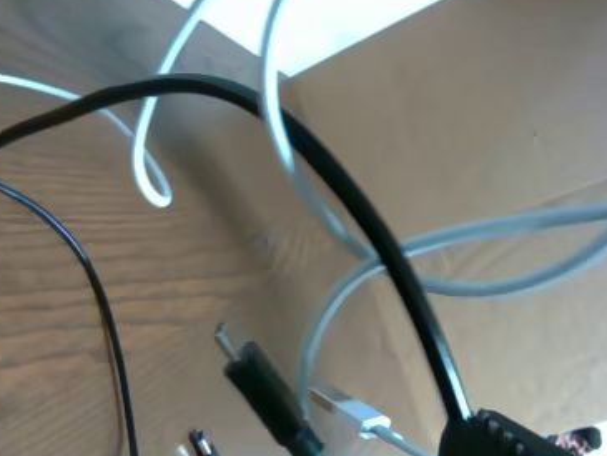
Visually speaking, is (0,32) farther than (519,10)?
No

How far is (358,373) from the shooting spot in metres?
0.78

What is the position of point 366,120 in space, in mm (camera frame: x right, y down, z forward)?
(116, -207, 1087)

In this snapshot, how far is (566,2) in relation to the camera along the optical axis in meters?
1.02

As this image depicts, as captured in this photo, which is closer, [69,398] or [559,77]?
[69,398]

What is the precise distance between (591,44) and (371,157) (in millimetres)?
405

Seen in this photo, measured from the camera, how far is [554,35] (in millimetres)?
1027

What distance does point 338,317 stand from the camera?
31.09 inches

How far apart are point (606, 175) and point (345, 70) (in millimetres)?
495

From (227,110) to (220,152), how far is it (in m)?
0.10

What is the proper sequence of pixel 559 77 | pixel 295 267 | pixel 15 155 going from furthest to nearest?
1. pixel 559 77
2. pixel 295 267
3. pixel 15 155

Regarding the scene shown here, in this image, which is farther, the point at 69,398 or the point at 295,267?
the point at 295,267

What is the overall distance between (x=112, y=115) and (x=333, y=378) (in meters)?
0.42

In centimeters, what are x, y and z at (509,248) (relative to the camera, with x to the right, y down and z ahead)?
(36.6, 3.9, 104.3)

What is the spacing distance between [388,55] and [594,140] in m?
0.39

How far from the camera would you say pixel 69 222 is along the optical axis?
1.030 feet

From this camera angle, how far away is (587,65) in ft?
3.35

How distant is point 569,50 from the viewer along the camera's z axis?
3.358 ft

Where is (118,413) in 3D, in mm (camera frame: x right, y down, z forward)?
(-105, 106, 293)

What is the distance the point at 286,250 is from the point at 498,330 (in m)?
0.57

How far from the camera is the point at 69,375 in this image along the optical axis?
267 mm

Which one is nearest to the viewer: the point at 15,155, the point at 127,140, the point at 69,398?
the point at 69,398

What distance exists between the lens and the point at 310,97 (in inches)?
43.59
